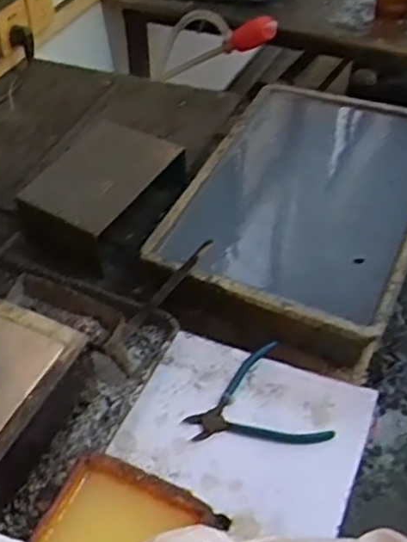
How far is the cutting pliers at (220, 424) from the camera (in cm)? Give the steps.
Opposite edges: (192, 438), (333, 438)
Actual size across the line of sight ≈ 15.0 cm
Apparent size = 333 - 192 = 141 px
Focal length ≈ 670 px
Depth = focal length * actual size / apparent size = 670 * 15.0 / 141 = 71.3 cm
